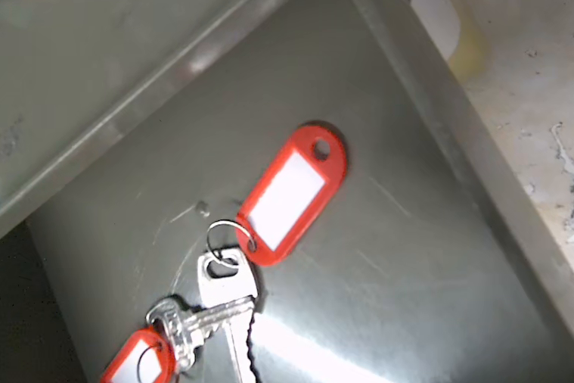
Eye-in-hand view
How wide does the red key tag at [302, 179] measure?
(A) 21mm
(B) 34mm
A
the depth at the red key tag at [302, 179]?
(A) 158mm
(B) 88mm
A
How long do you think the red key tag at [302, 179] is?
(A) 28mm
(B) 49mm
B
